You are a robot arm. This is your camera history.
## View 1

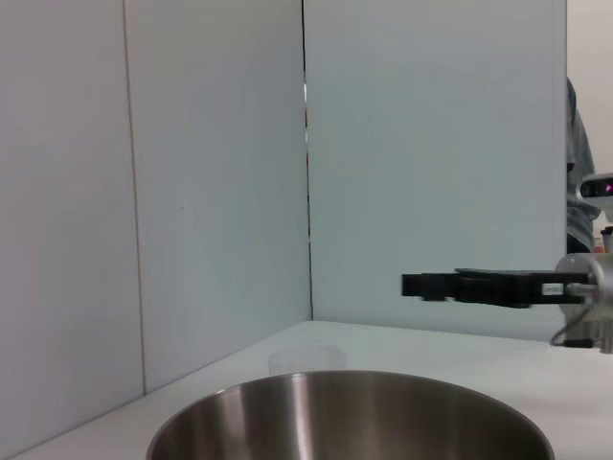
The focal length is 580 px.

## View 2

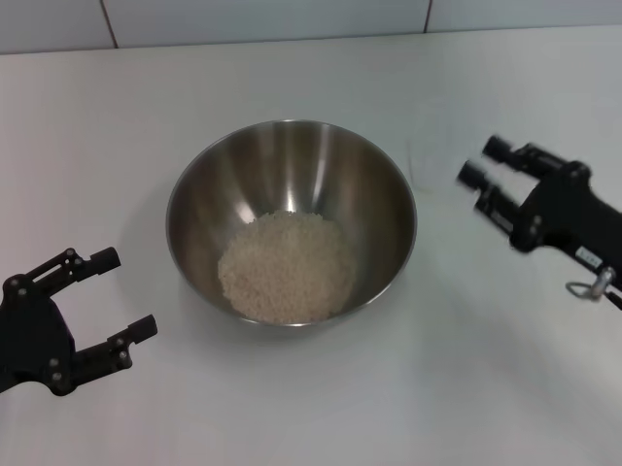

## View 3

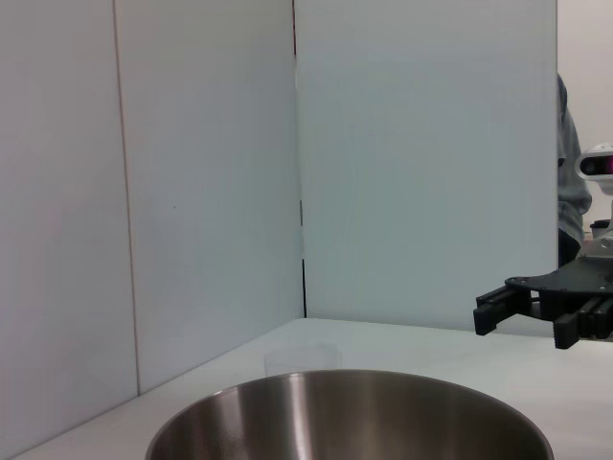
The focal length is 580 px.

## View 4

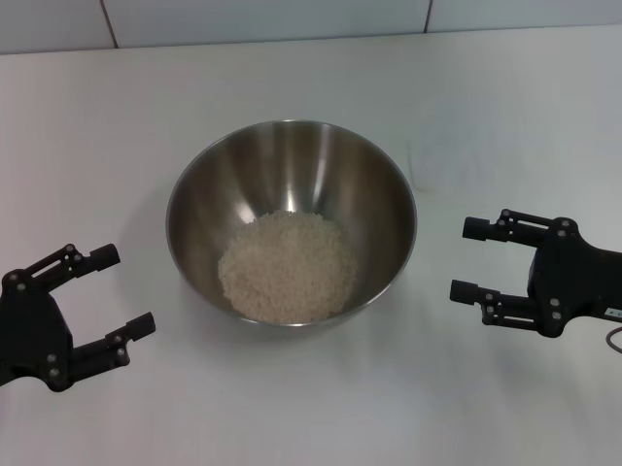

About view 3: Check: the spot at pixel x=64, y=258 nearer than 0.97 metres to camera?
yes
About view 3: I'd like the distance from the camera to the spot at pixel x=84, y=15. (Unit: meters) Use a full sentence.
The spot at pixel x=84, y=15 is at a depth of 0.60 metres.
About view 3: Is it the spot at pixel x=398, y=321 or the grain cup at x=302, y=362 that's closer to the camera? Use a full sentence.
Depth-wise, of the spot at pixel x=398, y=321 and the grain cup at x=302, y=362, the nearer is the grain cup at x=302, y=362.
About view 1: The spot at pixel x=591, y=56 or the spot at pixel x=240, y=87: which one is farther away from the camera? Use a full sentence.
For the spot at pixel x=591, y=56 versus the spot at pixel x=240, y=87, the deeper object is the spot at pixel x=591, y=56.
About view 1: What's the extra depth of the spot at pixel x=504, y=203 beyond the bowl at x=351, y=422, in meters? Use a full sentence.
Behind the bowl at x=351, y=422, at a greater camera distance, sits the spot at pixel x=504, y=203, by 0.44 metres.
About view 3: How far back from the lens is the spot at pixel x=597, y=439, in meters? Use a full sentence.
The z-distance from the camera to the spot at pixel x=597, y=439 is 0.50 metres.
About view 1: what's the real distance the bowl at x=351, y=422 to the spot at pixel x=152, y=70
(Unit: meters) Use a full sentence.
The real-world distance between the bowl at x=351, y=422 and the spot at pixel x=152, y=70 is approximately 0.46 metres.
